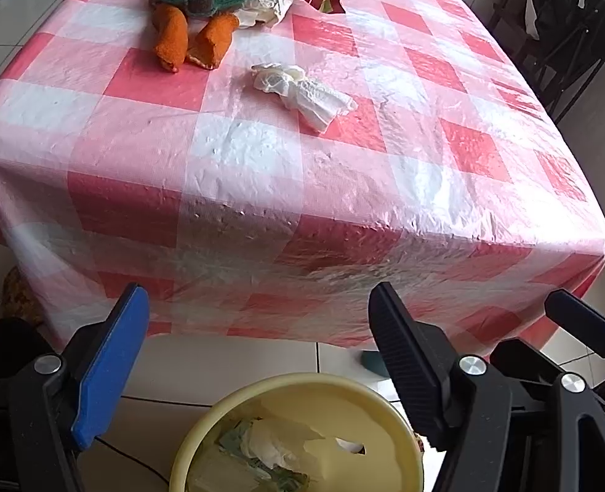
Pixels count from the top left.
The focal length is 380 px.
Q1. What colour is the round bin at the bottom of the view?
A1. The bin is pale yellow.

Q2. depth from camera for the spot at pixel (438, 191)
A rough figure will do. Tell me briefly.
A2. Roughly 22 centimetres.

Q3. how far is the crumpled tissue at pixel (302, 90) from the spot at pixel (414, 369) in real life
A rough figure will do. Tell me briefly.
A3. Looks like 17 centimetres.

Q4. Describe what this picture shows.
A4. Dark gripper fingers, one with a blue face, reach toward a table with a red and white checked plastic cover holding a crumpled white tissue and orange peel-like pieces, with a yellow bin on the tiled floor in front.

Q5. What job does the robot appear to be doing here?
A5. It seems to be clearing rubbish off a table and into a bin.

Q6. distance camera the crumpled tissue at pixel (302, 90)
A rough figure will do. Tell me briefly.
A6. 20 centimetres from the camera.

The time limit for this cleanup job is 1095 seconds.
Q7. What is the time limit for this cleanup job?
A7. The time limit is 1095 seconds.

Q8. The checkered table at pixel (320, 185) — depth? A rough figure will do. Answer in a sentence.
A8. I'd say 19 centimetres.

